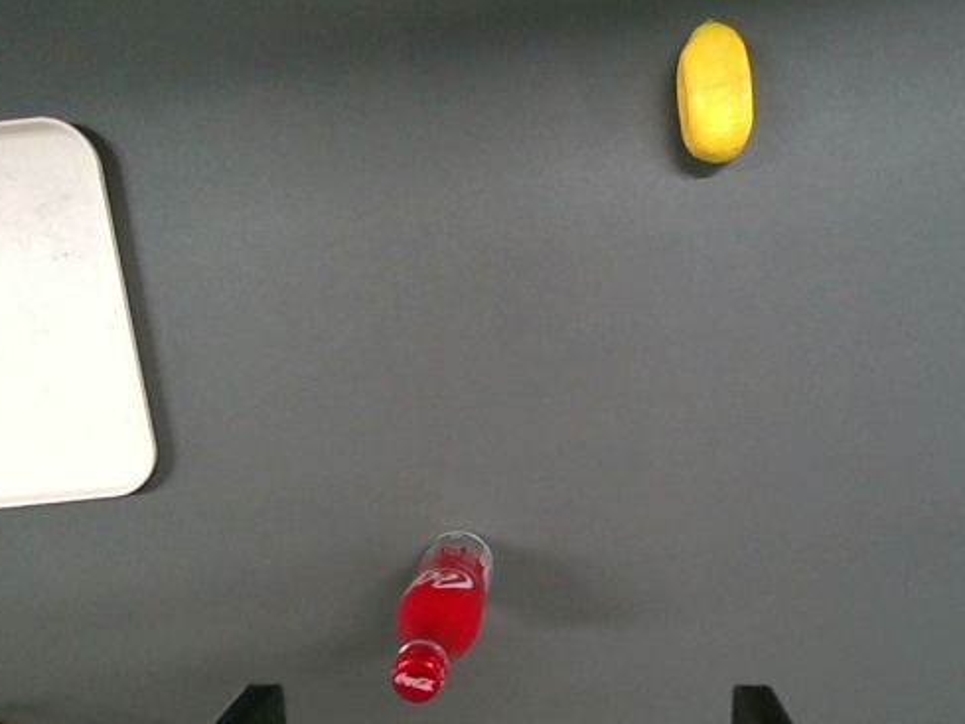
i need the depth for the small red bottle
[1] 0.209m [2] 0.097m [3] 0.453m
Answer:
[3]
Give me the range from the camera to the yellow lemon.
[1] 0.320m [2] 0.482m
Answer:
[2]
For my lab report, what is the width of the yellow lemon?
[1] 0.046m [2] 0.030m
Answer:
[1]
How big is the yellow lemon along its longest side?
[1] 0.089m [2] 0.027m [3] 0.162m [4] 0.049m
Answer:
[1]
